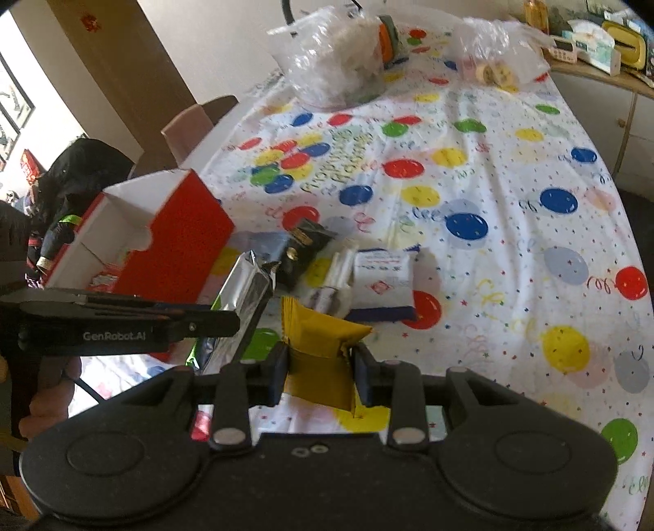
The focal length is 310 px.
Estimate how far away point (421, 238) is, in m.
0.29
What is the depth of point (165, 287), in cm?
29.8
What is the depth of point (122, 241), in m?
0.48
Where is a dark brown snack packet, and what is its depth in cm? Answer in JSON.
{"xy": [310, 237], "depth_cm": 28.8}
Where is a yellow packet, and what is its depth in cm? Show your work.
Location: (319, 340)
Endpoints: (307, 400), (327, 315)
Size in the image = √((327 - 307)² + (400 - 315)²) = 87 px
True size ≈ 4.0 cm
Distance from the camera = focal length · true size / size in the image = 310 · 4.0 / 87 = 14.3 cm
